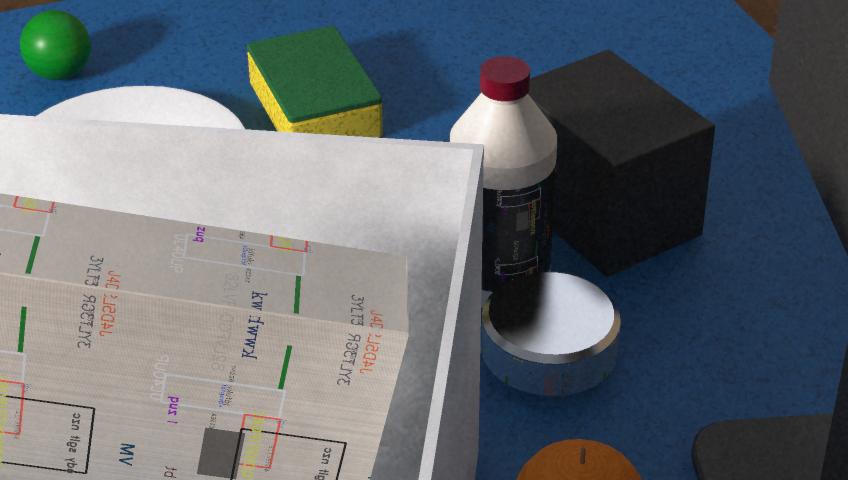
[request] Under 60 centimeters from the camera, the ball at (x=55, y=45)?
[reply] no
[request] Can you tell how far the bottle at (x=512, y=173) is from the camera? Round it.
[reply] roughly 102 centimeters
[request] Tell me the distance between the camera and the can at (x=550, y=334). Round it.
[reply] roughly 101 centimeters
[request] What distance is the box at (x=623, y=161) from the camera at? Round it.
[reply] roughly 105 centimeters
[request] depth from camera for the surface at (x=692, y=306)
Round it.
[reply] roughly 108 centimeters
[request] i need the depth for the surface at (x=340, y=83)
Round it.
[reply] roughly 123 centimeters
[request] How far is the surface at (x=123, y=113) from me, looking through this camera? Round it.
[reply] roughly 124 centimeters
